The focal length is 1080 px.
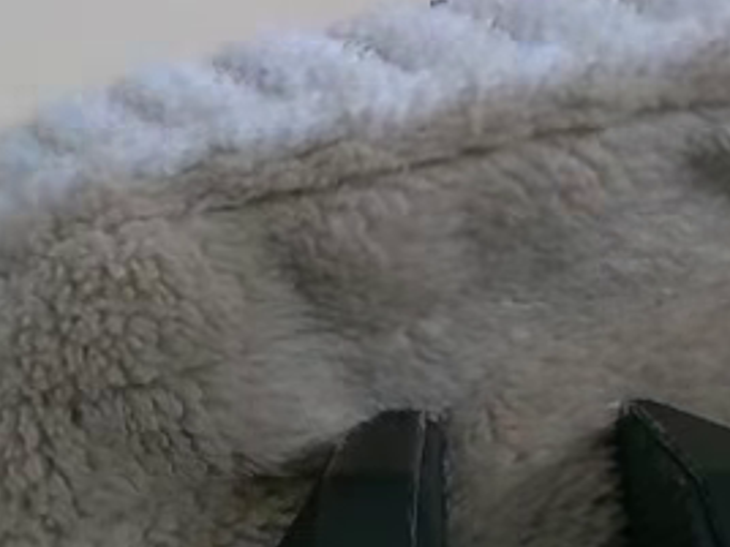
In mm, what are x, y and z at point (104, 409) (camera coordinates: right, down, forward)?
(-21, 11, 90)

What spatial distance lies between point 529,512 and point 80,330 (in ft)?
0.134

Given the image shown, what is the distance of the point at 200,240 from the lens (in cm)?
9.4

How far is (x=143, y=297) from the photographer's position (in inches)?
3.60

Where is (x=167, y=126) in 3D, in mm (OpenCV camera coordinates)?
(-18, -13, 102)

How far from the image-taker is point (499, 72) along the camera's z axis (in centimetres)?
10.2

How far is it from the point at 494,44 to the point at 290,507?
0.049 m

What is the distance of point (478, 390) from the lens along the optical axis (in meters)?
0.097

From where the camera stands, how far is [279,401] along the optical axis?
0.092 metres

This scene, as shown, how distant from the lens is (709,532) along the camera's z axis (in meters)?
0.068

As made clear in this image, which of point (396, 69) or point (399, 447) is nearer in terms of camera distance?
point (399, 447)

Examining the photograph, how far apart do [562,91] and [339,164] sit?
0.022 metres

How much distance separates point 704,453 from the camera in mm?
77

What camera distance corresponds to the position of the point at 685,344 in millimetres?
99

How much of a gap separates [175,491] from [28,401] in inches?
0.56

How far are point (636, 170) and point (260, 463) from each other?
4.4cm

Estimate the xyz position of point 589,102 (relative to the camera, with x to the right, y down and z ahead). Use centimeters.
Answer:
(2.1, -1.6, 10.0)

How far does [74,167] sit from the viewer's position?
0.099 meters
